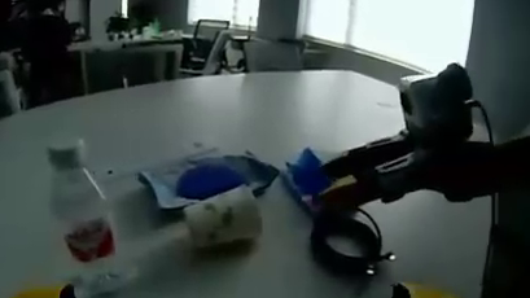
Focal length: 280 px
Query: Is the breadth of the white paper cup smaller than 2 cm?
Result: Nope.
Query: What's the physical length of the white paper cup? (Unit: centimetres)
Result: 8.7
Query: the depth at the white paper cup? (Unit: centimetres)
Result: 32.3
